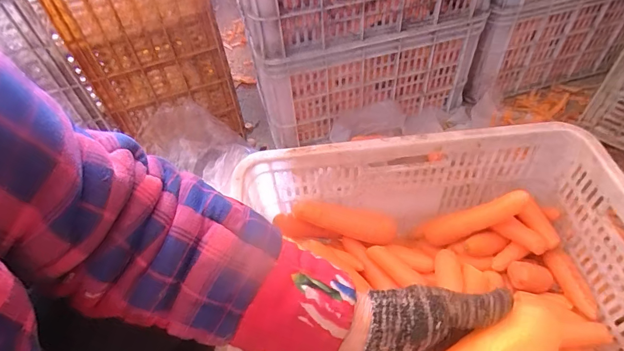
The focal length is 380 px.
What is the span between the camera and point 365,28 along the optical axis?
30.22 inches

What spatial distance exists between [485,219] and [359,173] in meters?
0.214

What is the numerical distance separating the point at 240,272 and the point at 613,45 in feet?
3.889

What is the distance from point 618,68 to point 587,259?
0.443m

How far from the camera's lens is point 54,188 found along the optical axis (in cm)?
20.5

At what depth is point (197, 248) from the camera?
26.8 cm

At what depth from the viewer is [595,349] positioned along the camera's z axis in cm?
49.3

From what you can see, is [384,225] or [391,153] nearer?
[391,153]

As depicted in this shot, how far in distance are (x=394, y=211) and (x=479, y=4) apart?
18.79 inches

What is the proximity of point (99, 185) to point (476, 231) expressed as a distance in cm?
57.0

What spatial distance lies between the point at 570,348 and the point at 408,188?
0.311 m

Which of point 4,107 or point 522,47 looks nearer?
point 4,107

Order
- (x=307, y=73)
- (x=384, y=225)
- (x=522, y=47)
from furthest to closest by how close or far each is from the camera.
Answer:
1. (x=522, y=47)
2. (x=307, y=73)
3. (x=384, y=225)

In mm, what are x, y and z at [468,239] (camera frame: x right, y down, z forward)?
(260, 107, 639)

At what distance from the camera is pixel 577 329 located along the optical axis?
507mm

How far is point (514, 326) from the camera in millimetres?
273

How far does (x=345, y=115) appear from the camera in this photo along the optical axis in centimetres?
92.2

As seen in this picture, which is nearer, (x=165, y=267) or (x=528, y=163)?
(x=165, y=267)

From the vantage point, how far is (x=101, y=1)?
25.13 inches

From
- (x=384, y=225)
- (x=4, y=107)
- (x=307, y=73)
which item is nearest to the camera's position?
(x=4, y=107)

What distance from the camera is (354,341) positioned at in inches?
11.12

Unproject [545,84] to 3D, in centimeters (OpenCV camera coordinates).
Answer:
(64.8, -25.2, 106.4)

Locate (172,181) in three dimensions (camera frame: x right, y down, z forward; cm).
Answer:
(-10.6, 0.4, 29.2)
